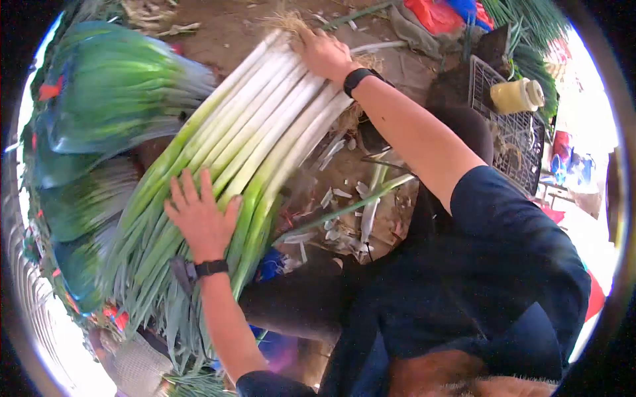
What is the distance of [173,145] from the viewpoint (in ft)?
1.144

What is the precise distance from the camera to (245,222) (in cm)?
36.8

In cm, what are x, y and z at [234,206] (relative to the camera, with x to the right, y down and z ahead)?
(-14.6, 1.6, 36.5)

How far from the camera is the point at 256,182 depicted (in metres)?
0.370

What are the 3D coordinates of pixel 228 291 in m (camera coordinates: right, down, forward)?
(-0.147, 0.163, 0.308)

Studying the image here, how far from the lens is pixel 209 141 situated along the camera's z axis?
0.347 meters

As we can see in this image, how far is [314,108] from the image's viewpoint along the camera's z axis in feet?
1.191

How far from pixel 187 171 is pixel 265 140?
0.553 feet

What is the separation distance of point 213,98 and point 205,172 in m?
0.157

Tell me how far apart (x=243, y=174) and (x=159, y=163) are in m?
0.205

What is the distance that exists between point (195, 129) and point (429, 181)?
0.431 meters

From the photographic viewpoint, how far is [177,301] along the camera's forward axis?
340 millimetres

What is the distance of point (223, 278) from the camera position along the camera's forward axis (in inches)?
12.20

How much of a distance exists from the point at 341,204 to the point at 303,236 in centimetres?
19.9

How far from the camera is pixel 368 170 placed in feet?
2.426

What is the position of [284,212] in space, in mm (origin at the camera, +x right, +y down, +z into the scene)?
(-109, 57, 803)

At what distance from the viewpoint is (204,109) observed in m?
0.347
